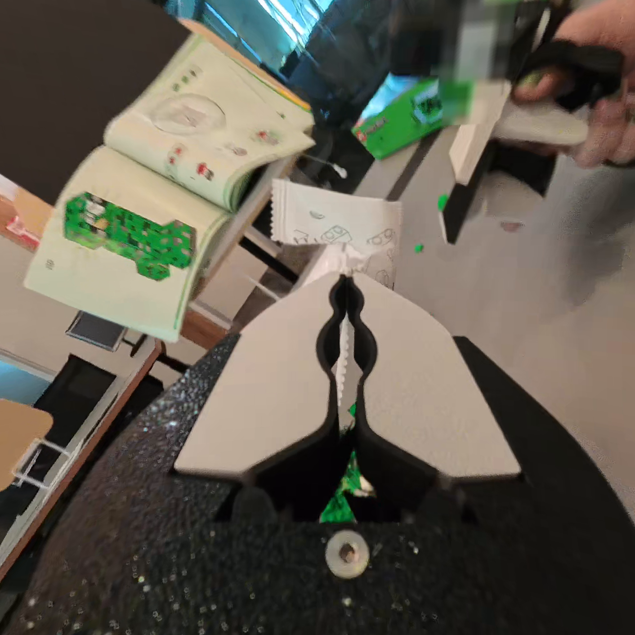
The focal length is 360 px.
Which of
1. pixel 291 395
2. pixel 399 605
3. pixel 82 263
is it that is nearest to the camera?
pixel 399 605

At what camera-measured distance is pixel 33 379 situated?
336.6 centimetres

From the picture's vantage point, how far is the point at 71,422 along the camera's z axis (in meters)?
2.44

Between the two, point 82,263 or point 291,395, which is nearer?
point 291,395

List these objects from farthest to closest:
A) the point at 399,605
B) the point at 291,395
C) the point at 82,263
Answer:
the point at 82,263 > the point at 291,395 > the point at 399,605

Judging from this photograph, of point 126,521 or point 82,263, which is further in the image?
point 82,263

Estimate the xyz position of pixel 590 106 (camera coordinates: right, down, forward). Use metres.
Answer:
(0.151, -0.117, 0.184)

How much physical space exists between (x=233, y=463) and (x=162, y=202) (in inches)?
16.72

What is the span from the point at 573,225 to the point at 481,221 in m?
0.10

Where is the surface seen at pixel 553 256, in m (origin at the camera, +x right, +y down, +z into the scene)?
(0.174, -0.045, 0.251)

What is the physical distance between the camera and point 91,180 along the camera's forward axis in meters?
0.43

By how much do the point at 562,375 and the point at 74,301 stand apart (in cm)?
49.8

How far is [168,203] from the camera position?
42.7 cm

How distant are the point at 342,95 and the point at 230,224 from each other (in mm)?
3584

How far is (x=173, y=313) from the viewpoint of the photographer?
1.439 ft

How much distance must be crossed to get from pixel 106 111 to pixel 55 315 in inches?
136.87

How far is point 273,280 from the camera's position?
11.735ft

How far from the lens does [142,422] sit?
0.07 meters

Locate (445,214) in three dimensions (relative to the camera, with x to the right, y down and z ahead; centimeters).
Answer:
(7.9, -6.3, 21.4)

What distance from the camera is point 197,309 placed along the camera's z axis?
370.0 centimetres

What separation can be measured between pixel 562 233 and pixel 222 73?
0.45 metres

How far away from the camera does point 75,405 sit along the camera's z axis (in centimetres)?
244.8
